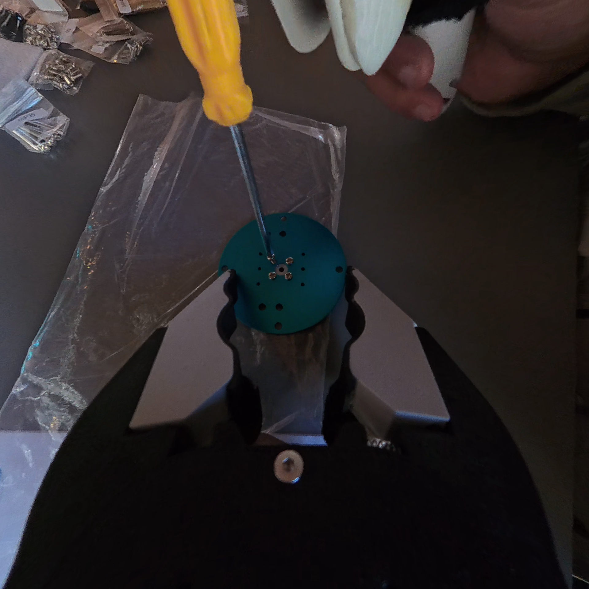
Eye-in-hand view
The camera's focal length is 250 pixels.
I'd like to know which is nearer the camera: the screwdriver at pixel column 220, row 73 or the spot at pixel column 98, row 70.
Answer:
the screwdriver at pixel column 220, row 73
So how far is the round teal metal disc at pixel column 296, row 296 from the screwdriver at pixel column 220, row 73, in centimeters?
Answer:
10.1 centimetres
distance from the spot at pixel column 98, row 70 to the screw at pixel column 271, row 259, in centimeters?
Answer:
23.6 centimetres
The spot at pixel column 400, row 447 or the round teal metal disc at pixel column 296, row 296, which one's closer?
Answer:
the spot at pixel column 400, row 447
